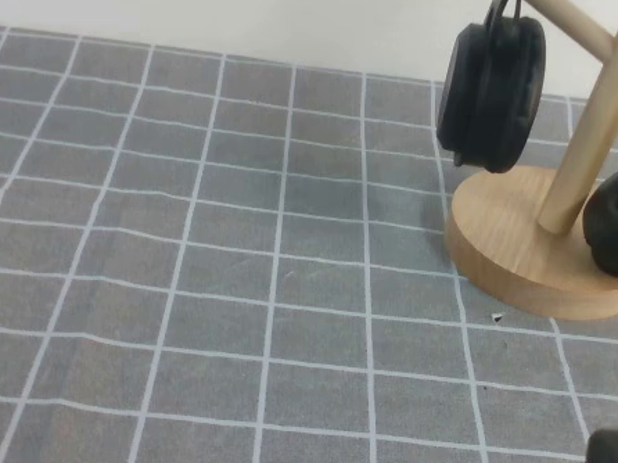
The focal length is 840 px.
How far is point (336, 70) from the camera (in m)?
0.628
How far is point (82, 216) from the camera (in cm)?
46.9
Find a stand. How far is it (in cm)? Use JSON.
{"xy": [513, 233], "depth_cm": 47.4}
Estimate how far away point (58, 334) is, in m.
0.401
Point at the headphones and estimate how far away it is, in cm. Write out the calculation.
Location: (498, 60)
Edge pixels: (451, 59), (542, 79)
Apparent span = √((542 - 451)² + (79 - 59)²) = 93 px
True span ≈ 4.7 cm
Distance = focal length · true span / apparent span = 840 · 4.7 / 93 = 42.5 cm
